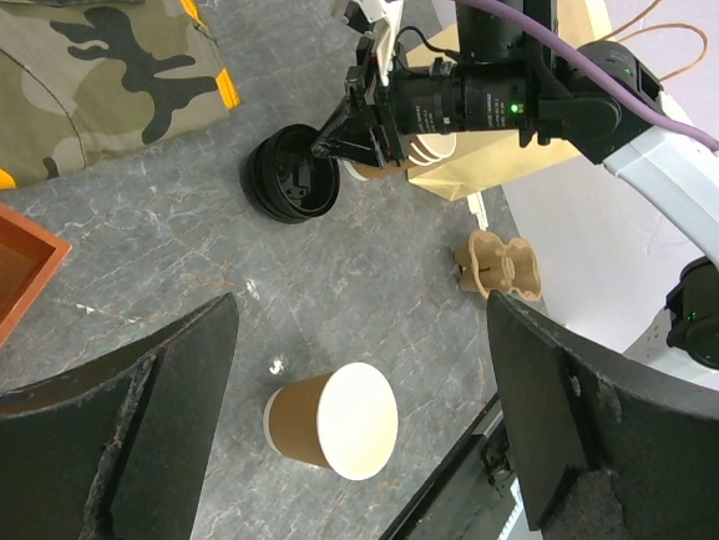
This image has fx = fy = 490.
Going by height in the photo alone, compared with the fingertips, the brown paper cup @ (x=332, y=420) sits lower.
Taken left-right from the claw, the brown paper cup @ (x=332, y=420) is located 0.024 m to the left.
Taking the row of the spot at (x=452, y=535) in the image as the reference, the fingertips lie above it.
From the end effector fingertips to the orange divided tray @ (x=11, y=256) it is 0.288 m.
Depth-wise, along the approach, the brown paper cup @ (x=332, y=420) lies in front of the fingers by 0.050 m.
